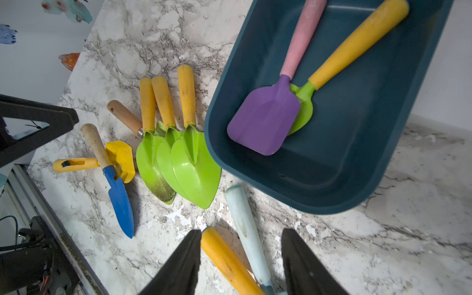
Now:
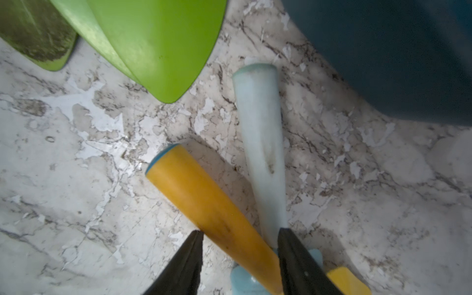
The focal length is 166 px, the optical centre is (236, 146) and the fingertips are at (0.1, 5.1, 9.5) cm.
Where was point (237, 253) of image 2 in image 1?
[236, 283]
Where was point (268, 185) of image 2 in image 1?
[246, 244]
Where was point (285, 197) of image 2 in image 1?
[258, 251]
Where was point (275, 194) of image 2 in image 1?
[250, 248]
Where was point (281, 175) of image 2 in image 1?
[252, 237]
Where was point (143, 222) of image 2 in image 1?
[200, 272]
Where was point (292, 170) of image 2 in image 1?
[269, 235]
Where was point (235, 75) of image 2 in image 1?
[227, 192]
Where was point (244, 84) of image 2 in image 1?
[229, 196]
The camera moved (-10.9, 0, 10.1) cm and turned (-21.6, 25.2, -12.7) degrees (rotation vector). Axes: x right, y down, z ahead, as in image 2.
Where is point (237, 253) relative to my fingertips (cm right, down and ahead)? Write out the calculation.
Match in image 1: (236, 283)
Lens distortion: small
Without the rotation = (236, 283) rotated by (21.6, -25.2, 12.7) degrees = (143, 199)
Parallax in x = 143 - 237 = -94 px
Pixels from centre = 143 - 236 = -93 px
Depth = (focal length * move right - pixels from centre * move ahead) / parallax = (166 * (-10.9) - (-93) * 10.1) / (-94) = (-1809.4 - (-939.3)) / (-94) = -870.1 / (-94) = 9.3 cm
Right of the camera: about 0.0 cm
Down from the camera: about 5.6 cm
Offset = (right, down, depth) - fingertips = (0.0, 5.6, 9.3) - (0.1, 5.1, 9.5) = (-0.1, 0.5, -0.2) cm
Between the fingers? yes
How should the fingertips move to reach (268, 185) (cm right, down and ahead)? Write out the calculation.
Match in image 1: (246, 244)
Lens distortion: small
Without the rotation = (246, 244) rotated by (21.6, -25.2, 12.7) degrees = (158, 169)
Parallax in x = 158 - 268 = -110 px
Pixels from centre = 158 - 236 = -78 px
Depth = (focal length * move right - pixels from centre * move ahead) / parallax = (166 * (-10.9) - (-78) * 10.1) / (-110) = (-1809.4 - (-787.8)) / (-110) = -1021.6 / (-110) = 9.3 cm
Right of the camera: about 1.8 cm
Down from the camera: about 2.0 cm
Offset = (right, down, depth) - fingertips = (1.8, 2.0, 9.3) - (0.1, 5.1, 9.5) = (1.7, -3.1, -0.2) cm
Between the fingers? no
